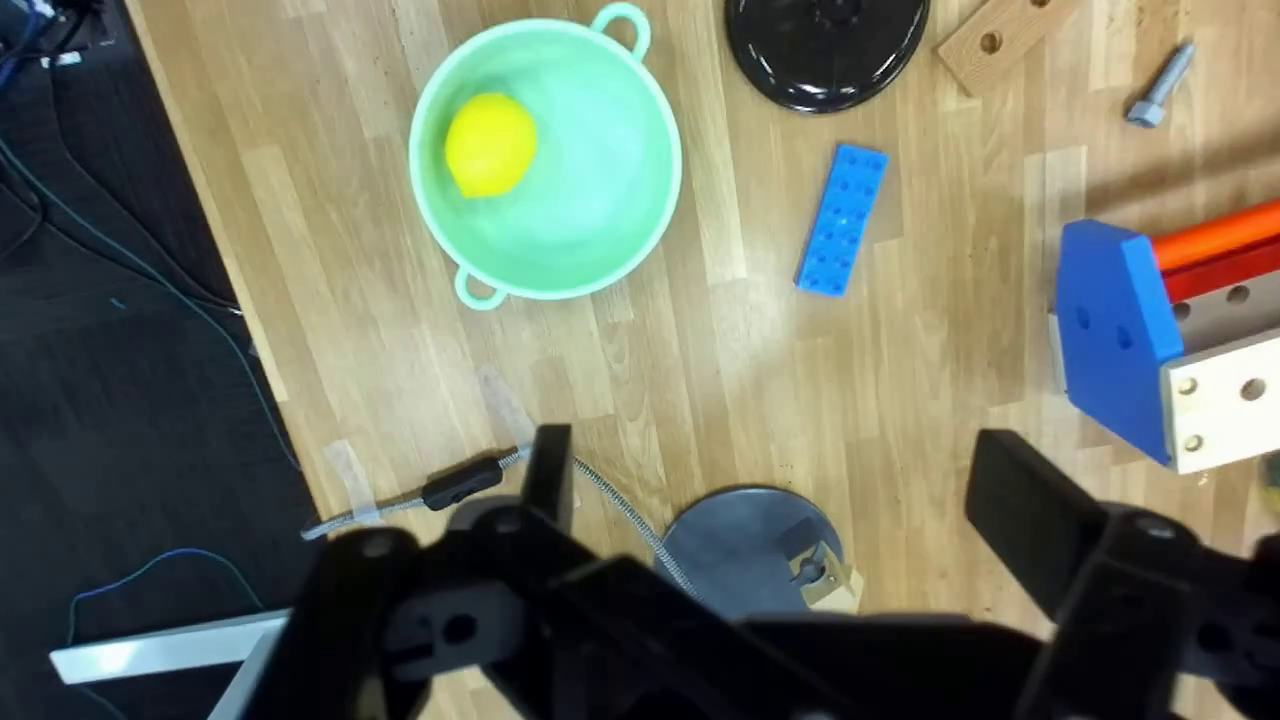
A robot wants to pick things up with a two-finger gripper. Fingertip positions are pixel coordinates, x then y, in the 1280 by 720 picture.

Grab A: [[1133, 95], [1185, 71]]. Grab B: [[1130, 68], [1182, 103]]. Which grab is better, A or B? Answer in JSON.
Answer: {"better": "B", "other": "finger_hits_object"}

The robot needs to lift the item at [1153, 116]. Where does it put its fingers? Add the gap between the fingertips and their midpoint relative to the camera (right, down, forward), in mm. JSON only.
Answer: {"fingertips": [[1138, 72], [1180, 94]], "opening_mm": 32, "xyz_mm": [322, -174, 455]}

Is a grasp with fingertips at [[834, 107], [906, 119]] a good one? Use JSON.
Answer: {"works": false, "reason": "misses"}

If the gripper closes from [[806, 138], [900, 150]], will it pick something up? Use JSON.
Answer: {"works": false, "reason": "off_balance"}

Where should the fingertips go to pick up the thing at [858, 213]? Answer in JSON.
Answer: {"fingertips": [[798, 212], [875, 229]]}

